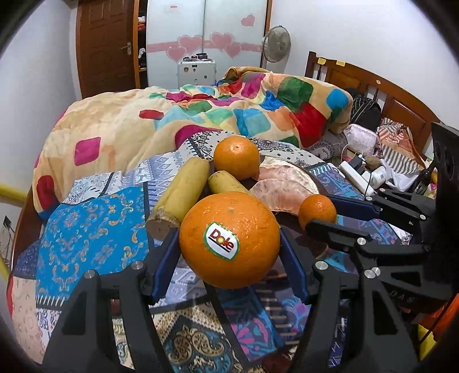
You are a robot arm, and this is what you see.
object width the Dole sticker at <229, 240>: 2.1 centimeters
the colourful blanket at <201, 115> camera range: 53.2 centimeters
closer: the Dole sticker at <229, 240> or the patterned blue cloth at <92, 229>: the Dole sticker
